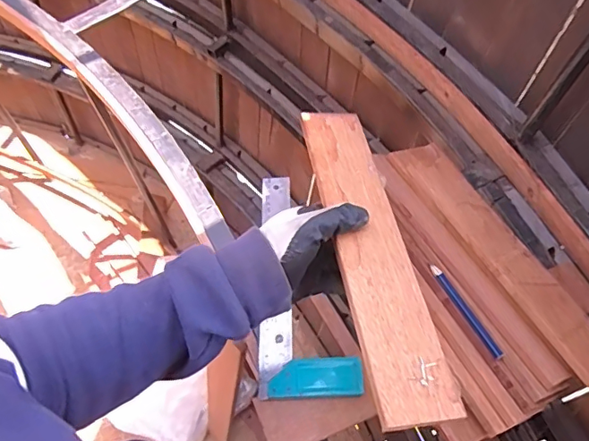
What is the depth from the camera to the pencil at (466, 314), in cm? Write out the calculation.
Opposite edges: (431, 265), (501, 358)
Physical size across the view ≈ 12.4 cm
Apparent size = sqrt((501 - 431)^2 + (358 - 265)^2) = 116 px
Focal length ≈ 500 px
Depth = focal length * physical size / apparent size = 500 * 12.4 / 116 = 53.4 cm
